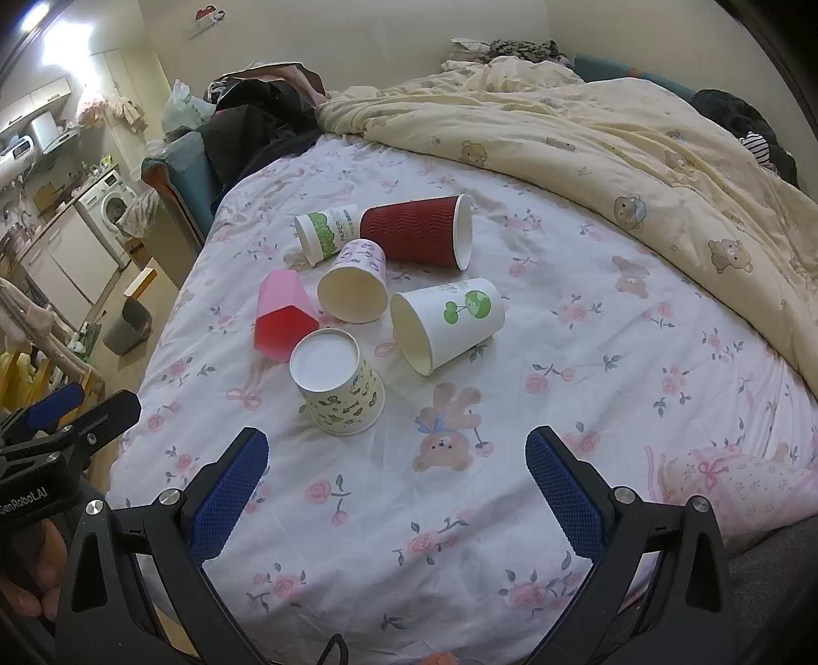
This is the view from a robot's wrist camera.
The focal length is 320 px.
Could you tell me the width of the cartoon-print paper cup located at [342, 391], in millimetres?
Around 53 millimeters
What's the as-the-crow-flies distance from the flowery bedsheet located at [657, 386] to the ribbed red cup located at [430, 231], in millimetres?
Around 269 millimeters
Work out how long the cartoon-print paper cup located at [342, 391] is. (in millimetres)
Around 88 millimeters
